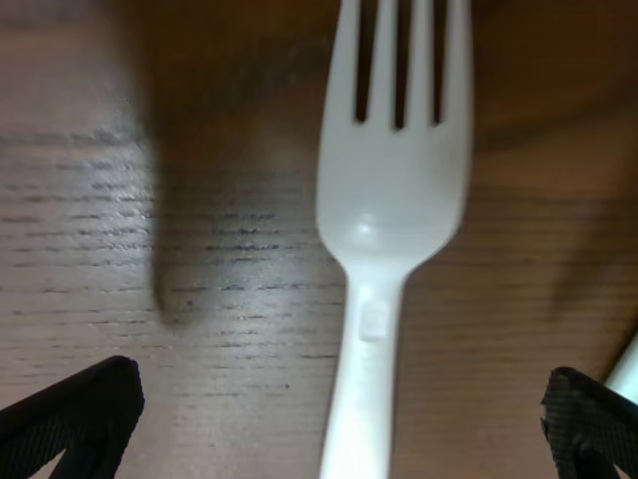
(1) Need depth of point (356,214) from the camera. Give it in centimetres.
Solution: 8.0cm.
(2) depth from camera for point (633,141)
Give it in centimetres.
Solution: 7.9cm.
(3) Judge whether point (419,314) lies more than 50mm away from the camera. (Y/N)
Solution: Y.
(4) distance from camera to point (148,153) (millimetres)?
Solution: 83mm.
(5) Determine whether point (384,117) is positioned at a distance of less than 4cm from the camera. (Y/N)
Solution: N.
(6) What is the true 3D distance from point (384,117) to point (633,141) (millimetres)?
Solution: 49mm.
